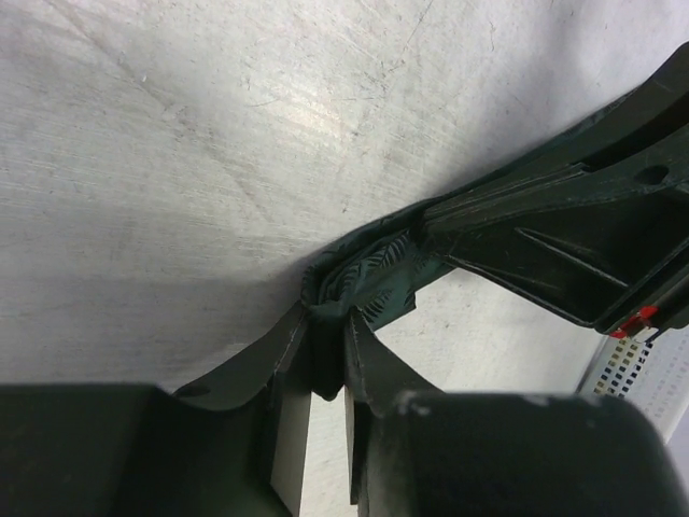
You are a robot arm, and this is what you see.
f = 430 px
point (419, 341) observed depth: 225 millimetres
estimated depth of point (352, 276): 146 millimetres
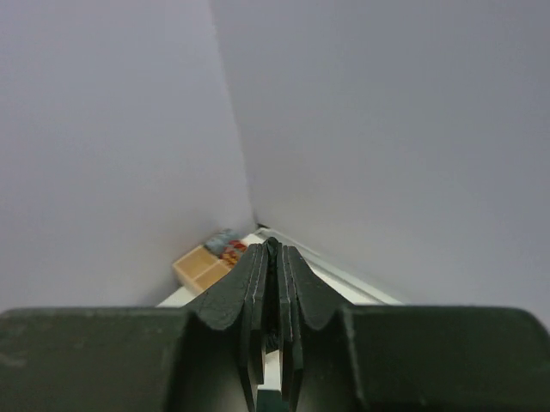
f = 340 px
point (45, 299) observed depth: 613 millimetres
estimated depth of point (278, 211): 876 millimetres
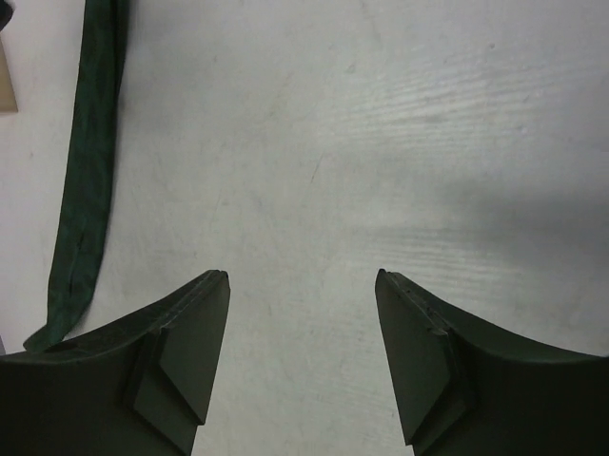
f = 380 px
point (540, 199) observed depth: 166 millimetres
estimated depth of point (38, 416): 49 millimetres
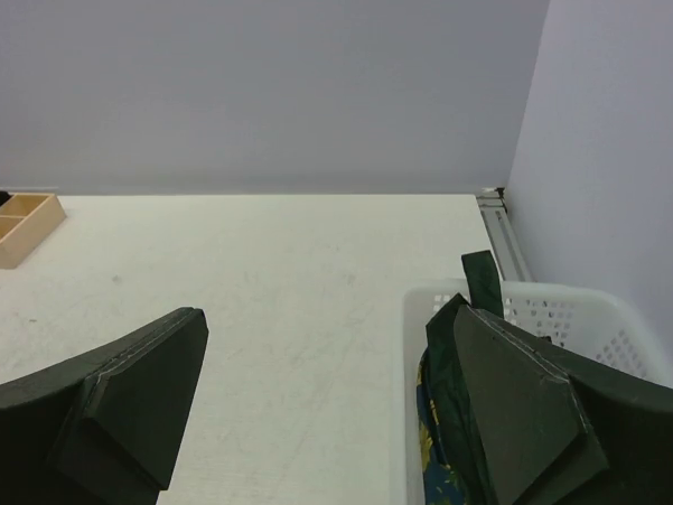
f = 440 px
point (549, 402) observed depth: 85 millimetres
estimated depth of point (471, 220): 798 millimetres
